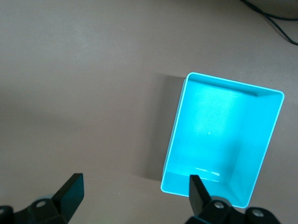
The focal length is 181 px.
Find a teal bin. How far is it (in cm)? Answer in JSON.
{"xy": [267, 145], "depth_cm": 44.1}
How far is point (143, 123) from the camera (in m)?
0.556
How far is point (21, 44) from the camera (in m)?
0.532
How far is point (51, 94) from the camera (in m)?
0.553
